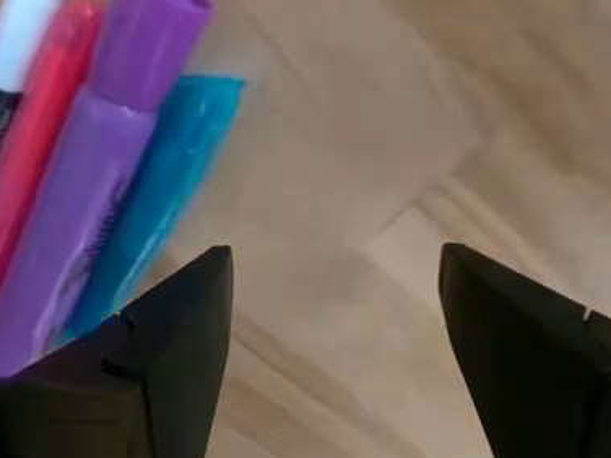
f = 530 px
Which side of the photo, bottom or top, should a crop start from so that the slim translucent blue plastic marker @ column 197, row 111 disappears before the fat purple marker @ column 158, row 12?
Bottom.
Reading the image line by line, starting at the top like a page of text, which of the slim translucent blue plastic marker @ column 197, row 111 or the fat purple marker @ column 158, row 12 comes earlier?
The fat purple marker.
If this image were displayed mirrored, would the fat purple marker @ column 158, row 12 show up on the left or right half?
Right.
